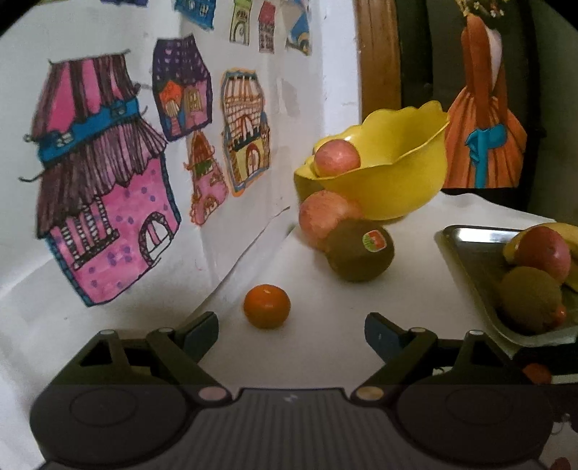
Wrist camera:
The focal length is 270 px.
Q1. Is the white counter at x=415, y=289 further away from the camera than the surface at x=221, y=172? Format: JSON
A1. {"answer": true}

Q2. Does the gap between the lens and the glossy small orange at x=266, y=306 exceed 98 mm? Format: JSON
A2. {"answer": true}

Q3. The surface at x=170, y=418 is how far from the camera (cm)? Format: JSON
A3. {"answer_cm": 4.7}

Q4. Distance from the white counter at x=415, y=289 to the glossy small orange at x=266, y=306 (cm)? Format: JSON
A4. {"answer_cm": 13.7}

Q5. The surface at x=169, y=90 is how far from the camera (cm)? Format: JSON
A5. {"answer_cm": 11.8}

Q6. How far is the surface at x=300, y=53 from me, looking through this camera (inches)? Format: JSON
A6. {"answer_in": 11.8}

